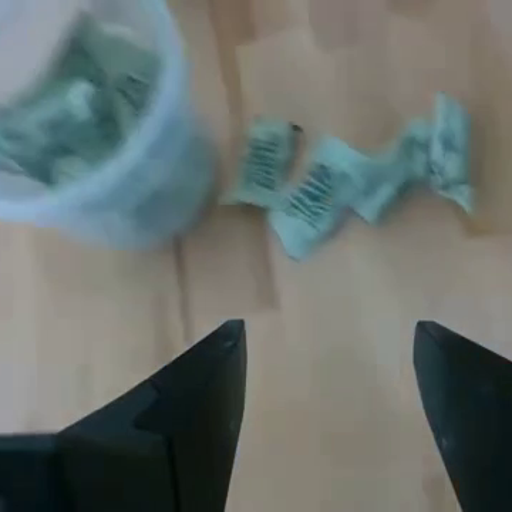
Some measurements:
Prompt: The green packet @ <272, 147> is the target. How far do I shift sideways and vertically to align?
1. 1.9 cm left; 3.1 cm down
2. 1.9 cm left; 3.1 cm up
Response: 2

Prompt: what's the forward distance to the green packet @ <272, 147> from the fingertips along the approach axis
1. 8.2 cm
2. 24.5 cm
3. 4.7 cm
4. 14.2 cm
Response: 4

